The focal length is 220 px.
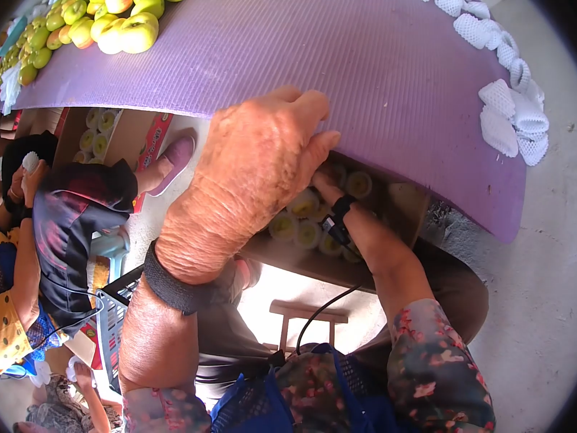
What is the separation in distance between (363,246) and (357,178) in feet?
0.97

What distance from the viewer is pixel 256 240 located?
1.977 feet

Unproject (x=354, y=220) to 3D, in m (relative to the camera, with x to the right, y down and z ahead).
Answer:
(0.115, 0.006, 0.375)

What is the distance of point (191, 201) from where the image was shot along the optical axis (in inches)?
4.99

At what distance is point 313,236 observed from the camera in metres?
0.60

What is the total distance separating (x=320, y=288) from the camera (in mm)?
685

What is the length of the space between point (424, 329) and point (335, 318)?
52.6 cm

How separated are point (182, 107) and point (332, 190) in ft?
1.03

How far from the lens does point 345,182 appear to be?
0.59 metres

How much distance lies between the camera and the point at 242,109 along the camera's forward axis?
0.383 ft

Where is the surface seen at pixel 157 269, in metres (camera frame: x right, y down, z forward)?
(-0.086, 0.034, 0.125)

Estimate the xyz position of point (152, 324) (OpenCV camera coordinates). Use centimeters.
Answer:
(-10.3, 8.3, 13.1)

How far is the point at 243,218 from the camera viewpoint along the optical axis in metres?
0.13

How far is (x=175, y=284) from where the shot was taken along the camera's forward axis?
0.12 metres

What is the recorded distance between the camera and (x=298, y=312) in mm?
657

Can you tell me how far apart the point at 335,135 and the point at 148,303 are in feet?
0.61
